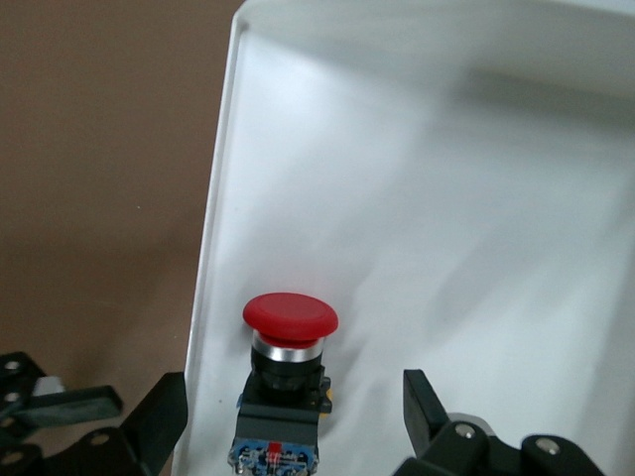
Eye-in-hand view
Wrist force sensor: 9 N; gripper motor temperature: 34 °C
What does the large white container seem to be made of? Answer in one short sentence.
It seems to be made of plastic.
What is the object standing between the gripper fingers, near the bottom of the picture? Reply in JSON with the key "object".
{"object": "red mushroom-head push button"}
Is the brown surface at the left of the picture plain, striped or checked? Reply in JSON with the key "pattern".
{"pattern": "plain"}
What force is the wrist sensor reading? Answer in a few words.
9 N
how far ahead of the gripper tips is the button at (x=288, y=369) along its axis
Approximately 2.7 centimeters
